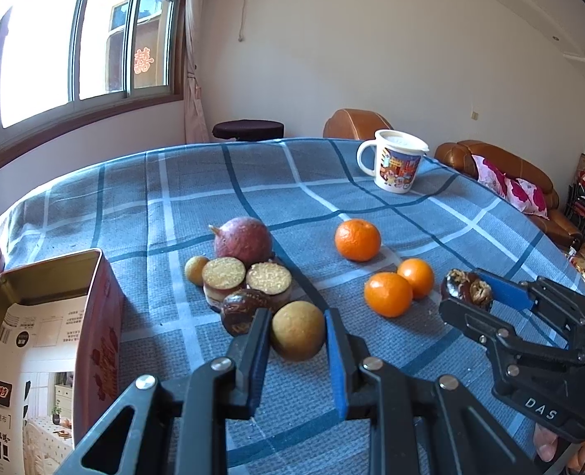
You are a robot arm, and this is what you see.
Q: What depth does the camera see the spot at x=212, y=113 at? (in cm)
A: ~223 cm
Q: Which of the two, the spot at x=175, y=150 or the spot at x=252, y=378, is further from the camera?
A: The spot at x=175, y=150
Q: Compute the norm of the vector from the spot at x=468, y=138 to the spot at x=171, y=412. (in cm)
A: ~314 cm
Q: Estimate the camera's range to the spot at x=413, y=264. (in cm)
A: ~21 cm
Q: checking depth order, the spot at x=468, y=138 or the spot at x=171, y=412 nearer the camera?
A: The spot at x=171, y=412
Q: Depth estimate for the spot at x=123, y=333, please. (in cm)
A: ~15 cm
